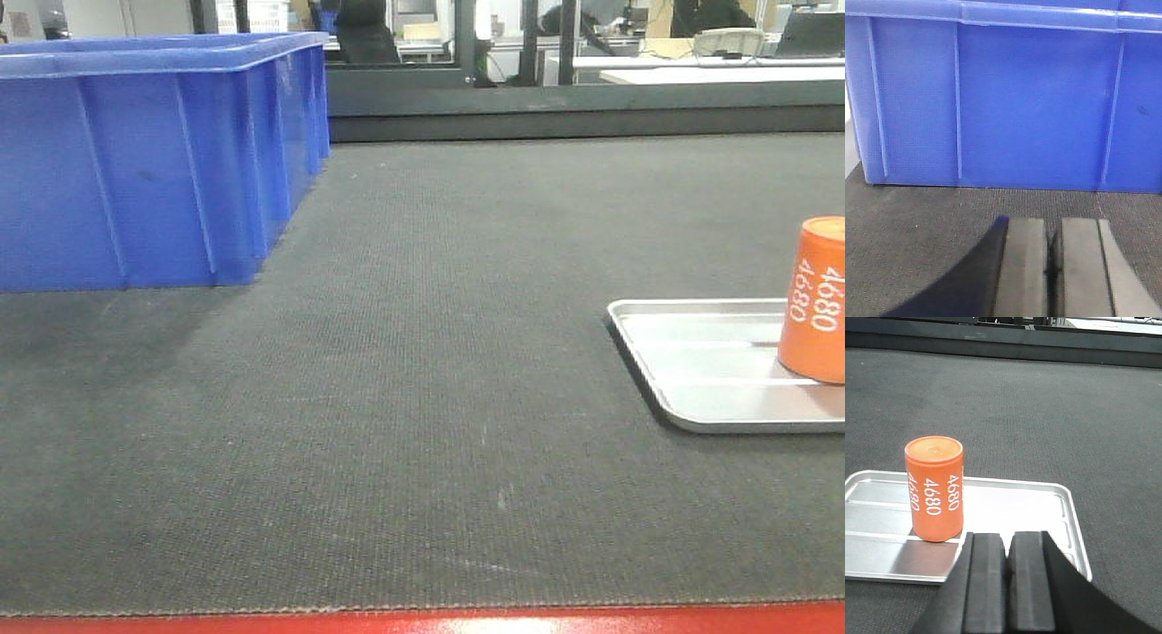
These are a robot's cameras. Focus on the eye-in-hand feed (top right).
What's the depth of point [1028, 234] in this frame? Report lengths in metres.
Answer: ~0.107 metres
What's the depth of point [1021, 134] in this frame? Report lengths in metres.
Answer: ~0.397 metres
What's the depth of point [1093, 245] in this frame? Report lengths in metres.
Answer: ~0.098 metres
What's the depth of point [1047, 94] in this frame? Report lengths in metres.
Answer: ~0.379 metres
What's the depth of point [1044, 104] in this frame? Report lengths in metres.
Answer: ~0.383 metres
What's the depth of point [1040, 165] in this frame? Report lengths in metres.
Answer: ~0.412 metres
